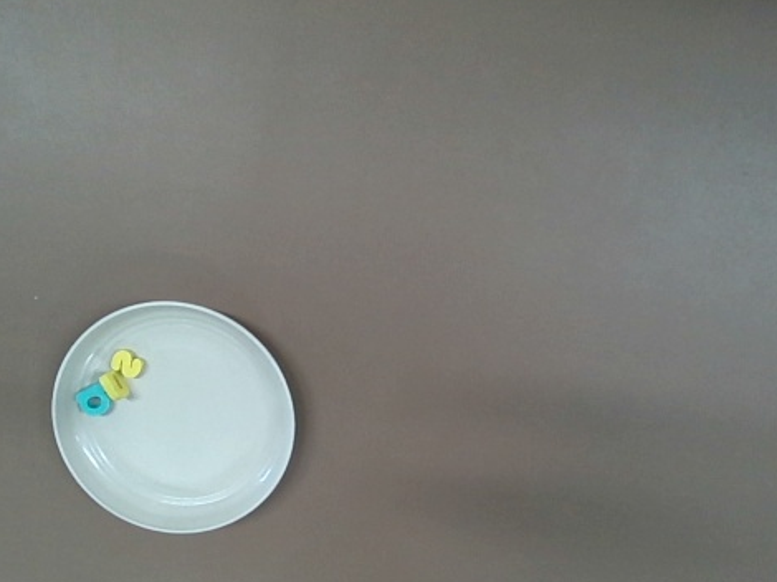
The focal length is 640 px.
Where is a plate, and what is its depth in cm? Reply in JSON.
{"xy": [185, 453], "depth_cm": 55.2}
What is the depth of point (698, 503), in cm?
56.3
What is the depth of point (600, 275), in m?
0.514
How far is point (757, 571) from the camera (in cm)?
57.8
